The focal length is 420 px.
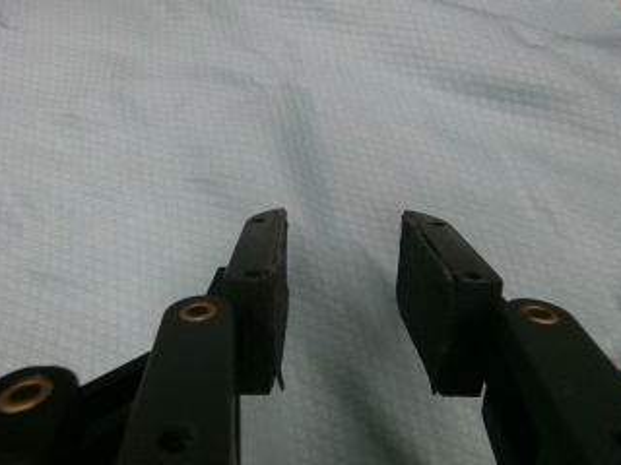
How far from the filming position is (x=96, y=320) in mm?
112

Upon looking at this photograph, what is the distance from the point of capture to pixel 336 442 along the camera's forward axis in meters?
0.099

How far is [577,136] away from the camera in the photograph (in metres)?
0.136

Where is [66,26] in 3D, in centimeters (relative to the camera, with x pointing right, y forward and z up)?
(-9.3, 16.0, 7.9)

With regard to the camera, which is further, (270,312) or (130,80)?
(130,80)

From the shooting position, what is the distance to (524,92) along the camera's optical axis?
5.66 inches

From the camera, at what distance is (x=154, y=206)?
12.7 centimetres

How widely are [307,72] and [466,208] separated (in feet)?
0.237

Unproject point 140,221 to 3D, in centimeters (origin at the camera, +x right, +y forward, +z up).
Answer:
(-5.0, 12.5, 0.3)

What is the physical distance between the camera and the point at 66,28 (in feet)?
0.524

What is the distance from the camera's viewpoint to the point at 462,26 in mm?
158

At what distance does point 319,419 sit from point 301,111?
9.5 cm

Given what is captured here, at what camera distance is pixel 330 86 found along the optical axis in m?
0.146

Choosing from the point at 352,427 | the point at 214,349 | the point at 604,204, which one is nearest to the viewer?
the point at 214,349

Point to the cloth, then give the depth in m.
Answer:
[288, 117], 0.140 m

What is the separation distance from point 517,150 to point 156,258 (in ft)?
0.378

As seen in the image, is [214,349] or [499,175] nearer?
[214,349]

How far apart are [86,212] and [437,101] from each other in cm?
11.8
